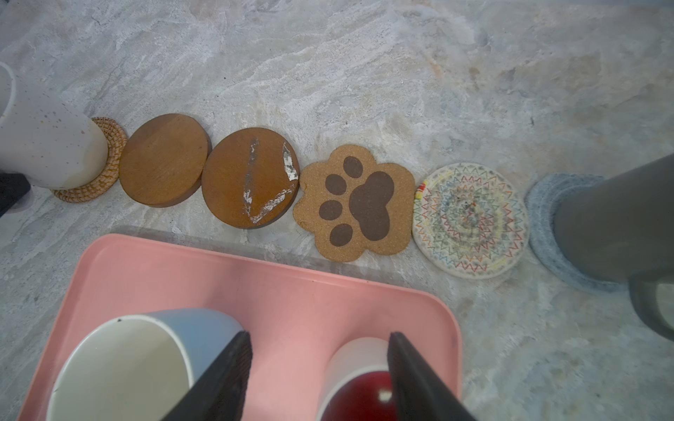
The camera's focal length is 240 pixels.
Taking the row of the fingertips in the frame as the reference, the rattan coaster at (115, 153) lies above it.
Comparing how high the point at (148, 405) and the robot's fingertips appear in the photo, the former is lower.
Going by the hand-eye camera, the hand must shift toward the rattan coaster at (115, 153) up.
